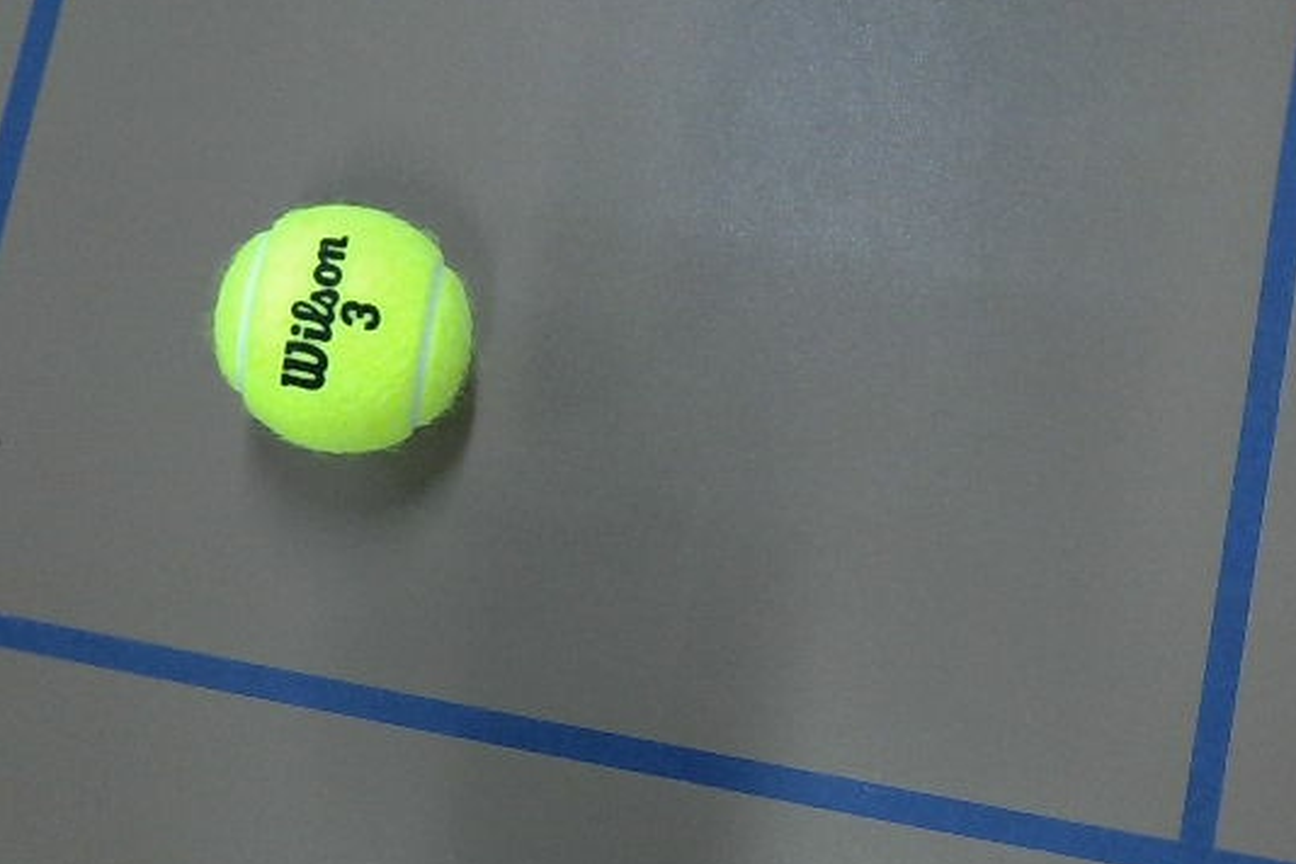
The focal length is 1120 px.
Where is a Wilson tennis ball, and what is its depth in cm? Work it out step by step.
Position in the image: (343, 311)
Edges: (274, 227), (413, 429)
Size in the image = sqrt((413 - 274)^2 + (429 - 227)^2) = 245 px
Real size: about 6.4 cm
Depth = focal length * real size / size in the image = 1120 * 6.4 / 245 = 29.3 cm
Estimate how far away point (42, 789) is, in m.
0.344
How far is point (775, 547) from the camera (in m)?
0.339
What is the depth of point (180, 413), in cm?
35.3
